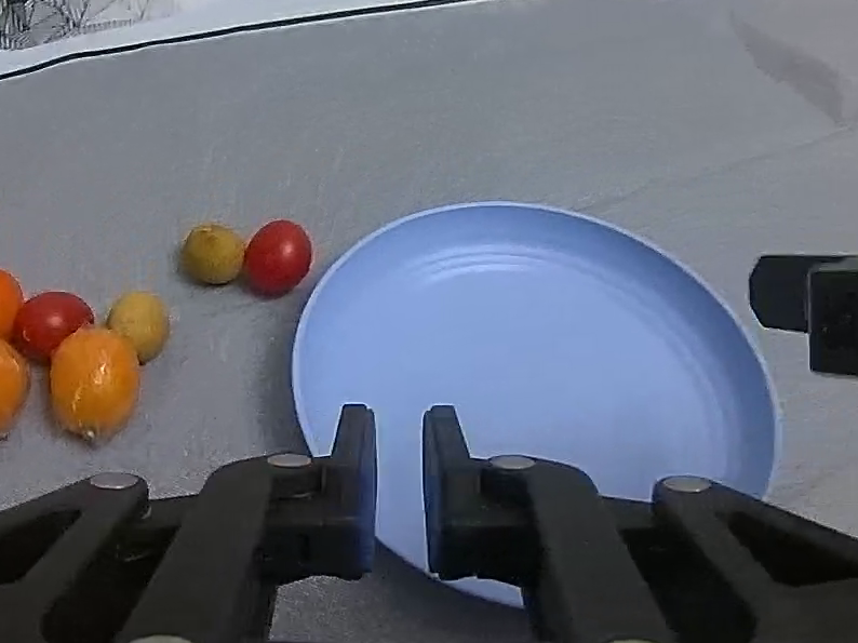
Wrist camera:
the tomato at pixel (276, 255) grip opening: 30 mm
distance the tomato at pixel (276, 255) to the blue plate at pixel (571, 344): 138 mm
